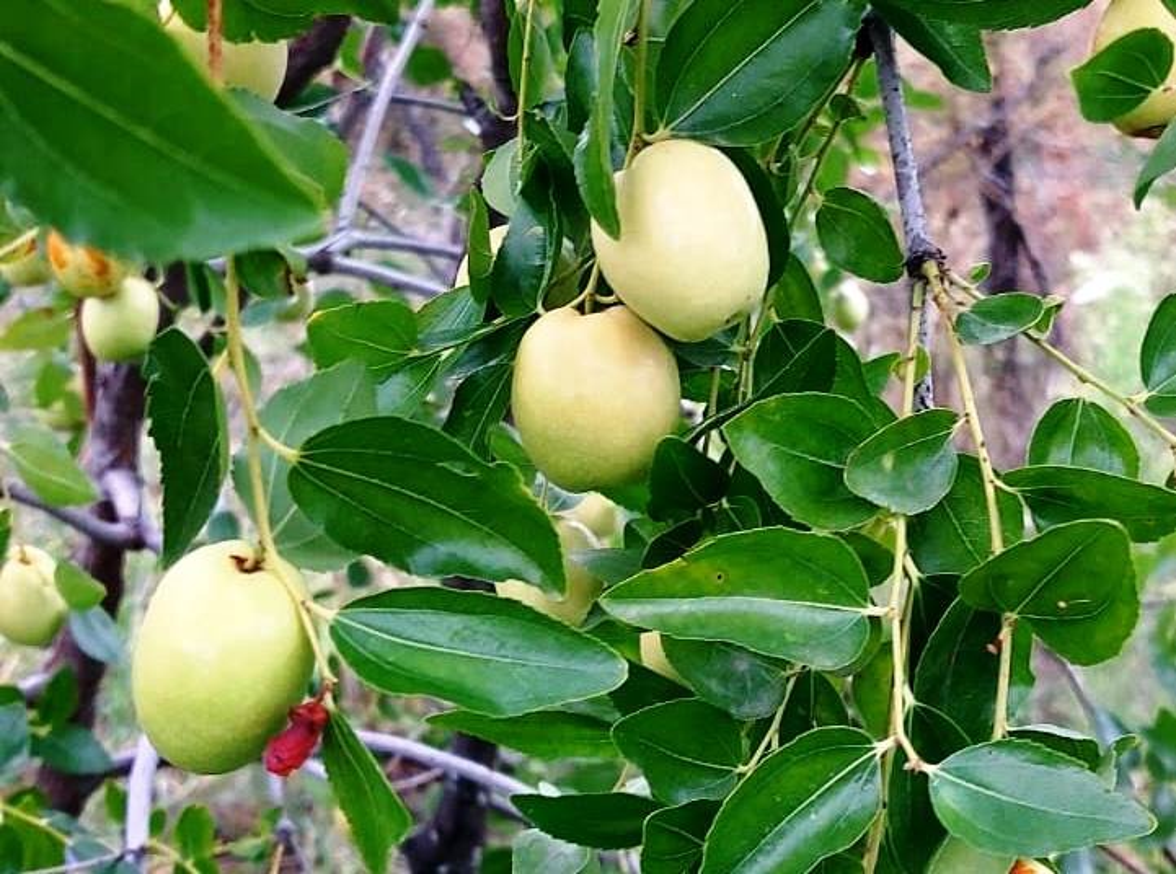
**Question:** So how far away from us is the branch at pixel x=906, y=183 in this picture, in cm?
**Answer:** The range from the camera to the branch at pixel x=906, y=183 is 37.7 centimeters.

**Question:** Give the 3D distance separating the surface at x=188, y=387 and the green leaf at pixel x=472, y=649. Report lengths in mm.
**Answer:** The 3D distance between the surface at x=188, y=387 and the green leaf at pixel x=472, y=649 comes to 66 millimeters.

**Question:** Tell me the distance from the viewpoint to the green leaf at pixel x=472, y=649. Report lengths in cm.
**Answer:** Looking through the camera, the green leaf at pixel x=472, y=649 is about 31.6 centimeters away.

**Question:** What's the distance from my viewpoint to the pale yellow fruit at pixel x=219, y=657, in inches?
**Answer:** The camera is separated from the pale yellow fruit at pixel x=219, y=657 by 12.8 inches.

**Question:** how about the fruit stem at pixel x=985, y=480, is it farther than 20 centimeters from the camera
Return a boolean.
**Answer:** true

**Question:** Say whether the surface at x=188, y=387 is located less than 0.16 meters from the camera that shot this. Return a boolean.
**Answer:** false

